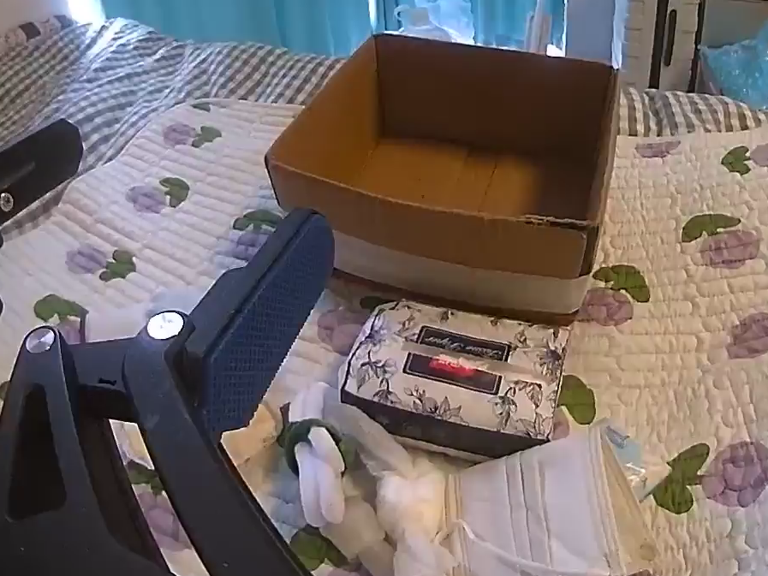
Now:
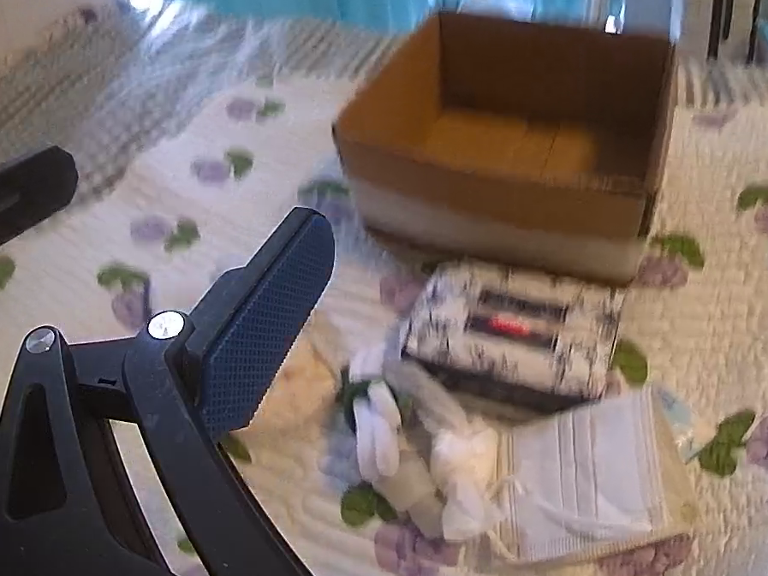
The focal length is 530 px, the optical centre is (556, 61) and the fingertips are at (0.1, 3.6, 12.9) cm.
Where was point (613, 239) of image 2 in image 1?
[555, 274]
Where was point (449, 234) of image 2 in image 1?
[386, 269]
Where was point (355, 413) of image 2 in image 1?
[297, 457]
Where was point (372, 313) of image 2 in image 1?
[311, 352]
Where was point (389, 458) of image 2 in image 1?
[333, 504]
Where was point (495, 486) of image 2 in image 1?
[444, 531]
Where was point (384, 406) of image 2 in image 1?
[326, 451]
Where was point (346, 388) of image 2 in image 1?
[287, 430]
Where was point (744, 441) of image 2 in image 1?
[699, 477]
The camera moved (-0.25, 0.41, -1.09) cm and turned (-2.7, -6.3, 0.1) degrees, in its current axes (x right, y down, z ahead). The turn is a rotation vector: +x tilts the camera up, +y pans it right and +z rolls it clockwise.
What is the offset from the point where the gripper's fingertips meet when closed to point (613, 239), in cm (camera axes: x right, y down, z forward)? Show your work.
Match in image 1: (555, 274)
Lens distortion: small
With the camera's turn undone = (555, 274) rotated by (2.7, 6.3, -0.1) degrees = (613, 247)
Disparity in y = 247 − 239 = 8 px, too small to triangulate
Estimated depth ≈ 31.9 cm
Right of the camera ≈ 3.6 cm
Down from the camera ≈ 11.2 cm
Offset = (right, down, depth) − fingertips = (3.6, 11.2, 31.9) − (0.1, 3.6, 12.9) = (3.5, 7.6, 19.0) cm
Would closing now pinch that exact spot? no
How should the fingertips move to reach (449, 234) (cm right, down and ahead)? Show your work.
Match in image 1: (386, 269)
Lens distortion: too large to triangulate
Estimated depth ≈ 34.5 cm
Right of the camera ≈ -7.4 cm
Down from the camera ≈ 11.8 cm
Offset = (right, down, depth) − fingertips = (-7.4, 11.8, 34.5) − (0.1, 3.6, 12.9) = (-7.5, 8.2, 21.6) cm
Would closing now pinch that exact spot? no
